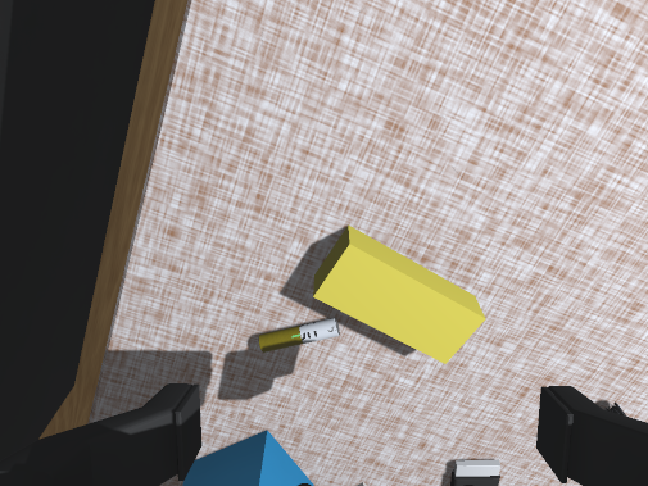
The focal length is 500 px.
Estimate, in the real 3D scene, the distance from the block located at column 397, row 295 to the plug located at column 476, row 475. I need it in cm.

Around 16.2cm.

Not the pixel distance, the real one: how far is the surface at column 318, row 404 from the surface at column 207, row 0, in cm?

Around 22.5cm.

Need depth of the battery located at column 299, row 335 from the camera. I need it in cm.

Around 26.9cm.

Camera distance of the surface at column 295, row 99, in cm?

Around 22.5cm.

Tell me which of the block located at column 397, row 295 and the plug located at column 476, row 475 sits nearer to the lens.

The block.

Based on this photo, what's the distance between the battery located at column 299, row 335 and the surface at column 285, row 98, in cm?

Around 12.3cm.

